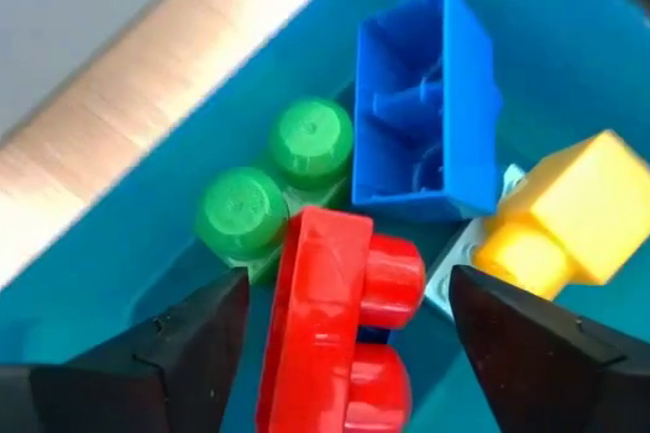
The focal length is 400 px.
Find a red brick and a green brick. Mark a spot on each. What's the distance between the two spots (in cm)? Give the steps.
Red brick: at (337, 311), depth: about 10.3 cm
Green brick: at (271, 191), depth: about 12.0 cm
Gap in the image plane: about 3.7 cm
Depth gap = 12.0 - 10.3 = 1.7 cm
Total distance = sqrt(gap in the image plane^2 + depth gap^2) = sqrt(3.7^2 + 1.7^2) = 4.1 cm
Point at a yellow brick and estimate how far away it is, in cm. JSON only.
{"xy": [572, 217], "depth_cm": 11.4}
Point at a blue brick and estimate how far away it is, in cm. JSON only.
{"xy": [419, 112], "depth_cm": 12.3}
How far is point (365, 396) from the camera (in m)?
0.105
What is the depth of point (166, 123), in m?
0.165
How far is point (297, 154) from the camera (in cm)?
12.6
